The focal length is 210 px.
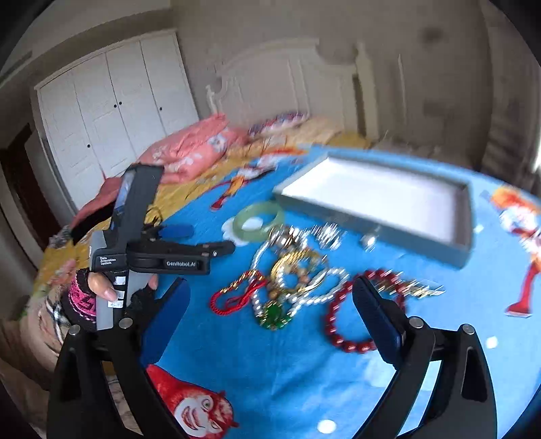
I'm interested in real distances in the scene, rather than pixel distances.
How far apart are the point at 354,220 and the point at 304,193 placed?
12.9cm

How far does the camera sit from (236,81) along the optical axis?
4.576 ft

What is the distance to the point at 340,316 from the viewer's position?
0.17 metres

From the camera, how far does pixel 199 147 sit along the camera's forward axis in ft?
3.64

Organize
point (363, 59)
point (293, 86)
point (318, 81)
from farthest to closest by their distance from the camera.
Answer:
point (293, 86) > point (318, 81) > point (363, 59)

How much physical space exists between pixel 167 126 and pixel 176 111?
19.5 cm

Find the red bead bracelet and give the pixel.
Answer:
(336, 337)

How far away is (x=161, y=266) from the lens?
0.610ft

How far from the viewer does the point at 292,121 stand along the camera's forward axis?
3.349ft

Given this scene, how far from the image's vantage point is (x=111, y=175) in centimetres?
163.9

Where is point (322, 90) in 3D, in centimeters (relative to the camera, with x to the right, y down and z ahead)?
(29.9, -78.7, 102.6)

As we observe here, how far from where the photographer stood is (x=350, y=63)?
81.6 cm

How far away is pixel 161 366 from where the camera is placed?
0.525ft

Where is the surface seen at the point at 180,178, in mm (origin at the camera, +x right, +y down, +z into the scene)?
(-519, -258, 1089)

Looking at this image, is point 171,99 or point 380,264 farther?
point 171,99

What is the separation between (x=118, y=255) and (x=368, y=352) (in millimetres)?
242

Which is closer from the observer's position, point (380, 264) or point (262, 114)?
point (380, 264)

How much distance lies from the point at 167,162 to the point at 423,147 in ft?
4.53
